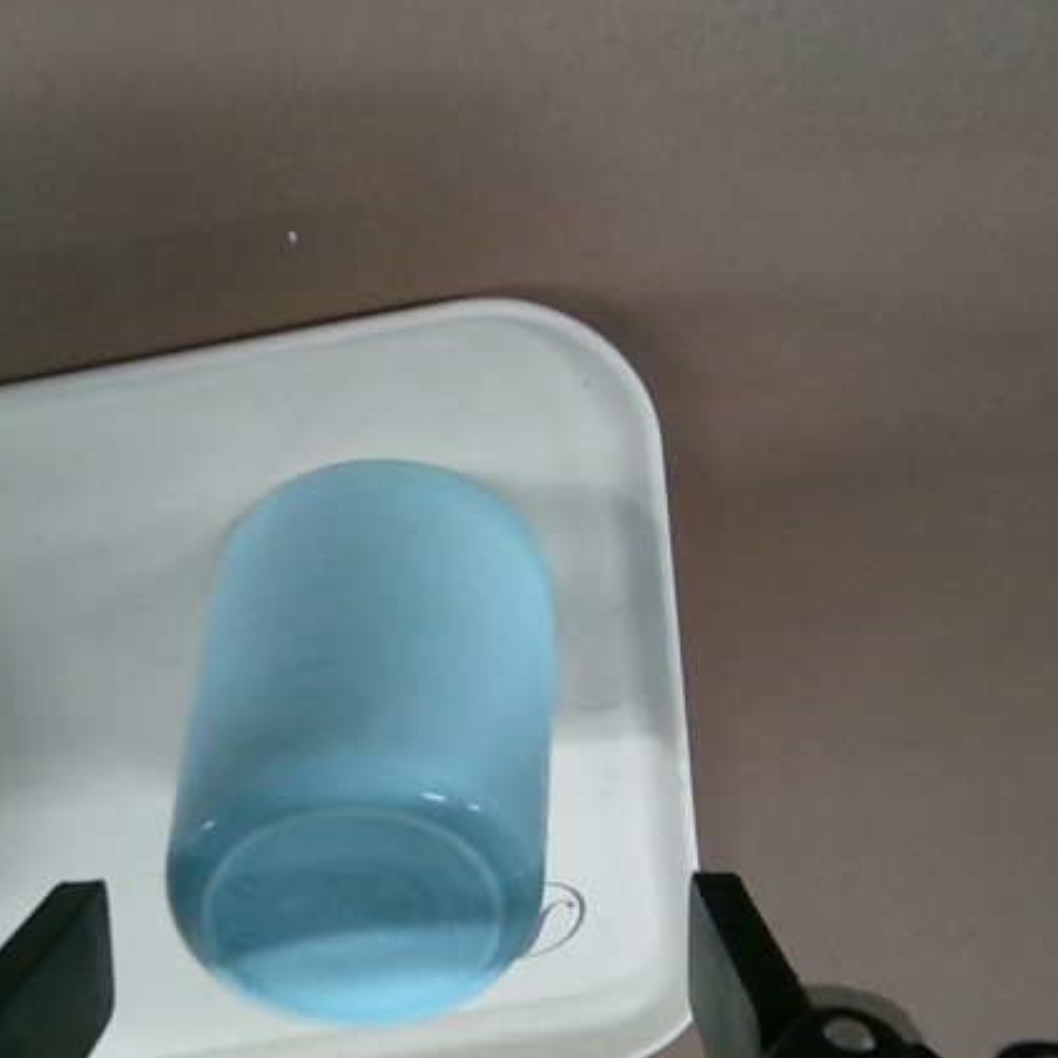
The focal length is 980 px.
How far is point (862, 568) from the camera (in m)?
0.223
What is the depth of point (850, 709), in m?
0.241
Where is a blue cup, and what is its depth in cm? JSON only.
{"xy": [361, 817], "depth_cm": 13.4}
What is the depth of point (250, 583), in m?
0.186
